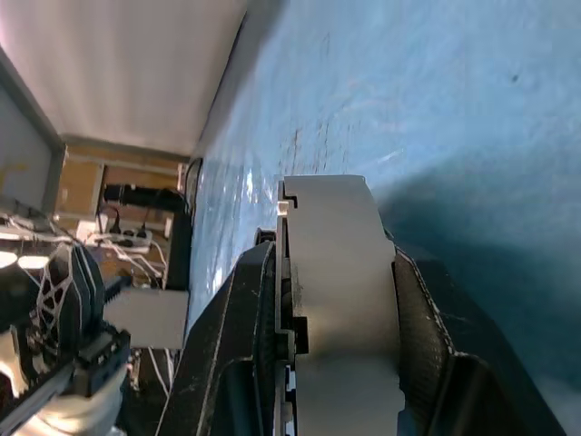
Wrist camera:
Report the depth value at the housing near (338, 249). Approx. 3.3 inches.
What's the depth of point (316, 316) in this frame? Approx. 2.9 inches.
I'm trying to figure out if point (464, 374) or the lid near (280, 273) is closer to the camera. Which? Point (464, 374).
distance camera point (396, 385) Approx. 2.9 inches.
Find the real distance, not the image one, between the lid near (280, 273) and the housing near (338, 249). Approx. 0.6 inches.
